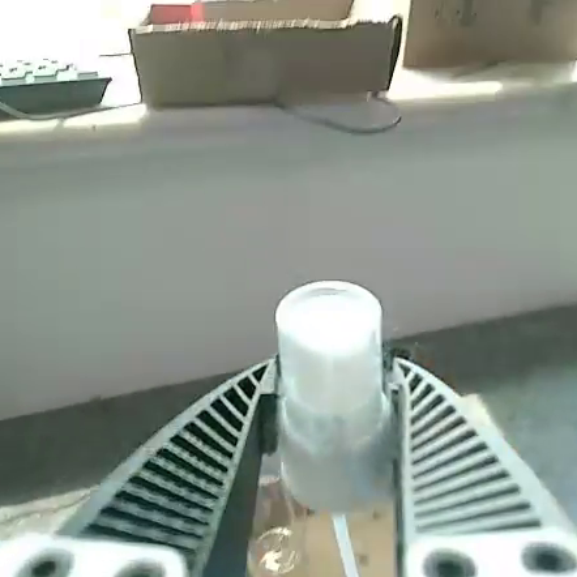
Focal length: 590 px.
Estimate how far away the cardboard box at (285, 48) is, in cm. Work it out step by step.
Actual size ≈ 17.7 cm
Opposite edges: (135, 59), (398, 40)
Apparent size = √((398 − 135)² + (59 − 40)²) = 264 px
Distance = focal length × actual size / apparent size = 590 × 17.7 / 264 = 39.6 cm
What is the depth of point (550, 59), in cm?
55.4
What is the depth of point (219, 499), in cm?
9.4
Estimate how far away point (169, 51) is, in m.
0.388
